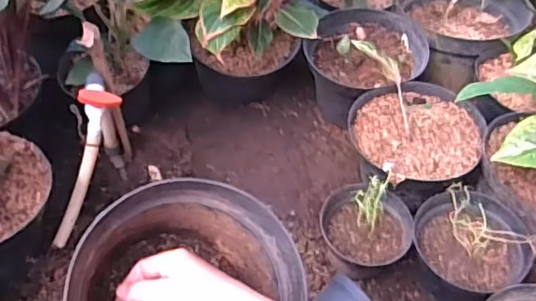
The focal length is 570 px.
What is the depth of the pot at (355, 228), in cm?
94.1
